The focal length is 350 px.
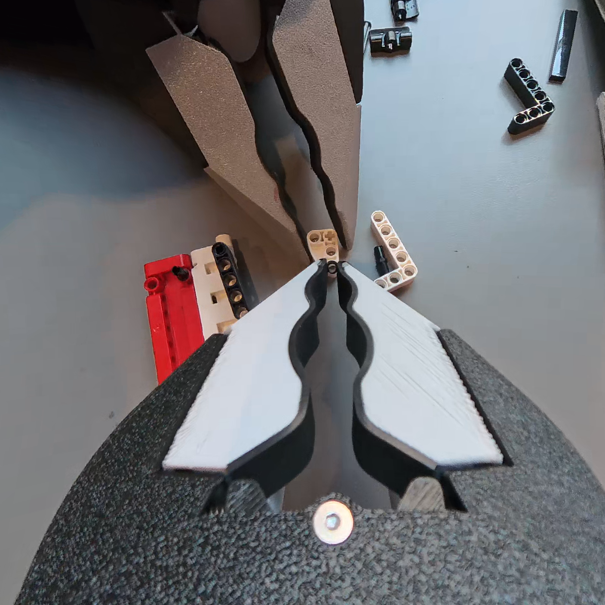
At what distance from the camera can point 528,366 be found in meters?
0.15

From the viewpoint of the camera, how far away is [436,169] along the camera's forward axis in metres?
0.18

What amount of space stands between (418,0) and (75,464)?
0.32 m

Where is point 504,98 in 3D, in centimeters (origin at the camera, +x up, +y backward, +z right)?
(11.5, -18.3, 11.4)

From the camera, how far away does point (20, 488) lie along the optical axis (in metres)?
0.18

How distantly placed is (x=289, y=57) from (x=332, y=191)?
5.1 cm

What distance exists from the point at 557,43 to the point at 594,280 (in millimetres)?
140

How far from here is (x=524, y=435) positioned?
65 millimetres

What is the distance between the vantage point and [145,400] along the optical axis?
0.08 metres

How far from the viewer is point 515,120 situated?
16.9 centimetres

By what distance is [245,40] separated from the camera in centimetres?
14.6

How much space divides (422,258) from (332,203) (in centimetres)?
5.4

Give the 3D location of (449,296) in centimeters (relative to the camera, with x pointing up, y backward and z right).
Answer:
(0.3, -16.3, 7.3)

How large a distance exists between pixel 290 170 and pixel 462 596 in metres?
0.19

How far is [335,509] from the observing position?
57mm

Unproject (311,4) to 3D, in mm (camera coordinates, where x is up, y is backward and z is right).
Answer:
(106, -122, 4)

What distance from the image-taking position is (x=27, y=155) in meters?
0.23

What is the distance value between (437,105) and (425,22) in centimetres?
6.0
